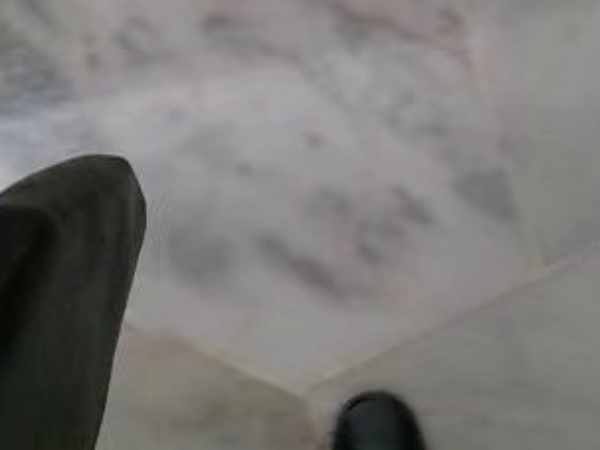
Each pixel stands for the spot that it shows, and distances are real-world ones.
What's the length of the vector from the spot at column 525, row 383 to the spot at column 535, row 139? Approximately 0.190 m
distance camera the spot at column 525, row 383 Approximately 0.631 m
what is distance of the spot at column 535, row 139 to the camera Approximately 0.632 m
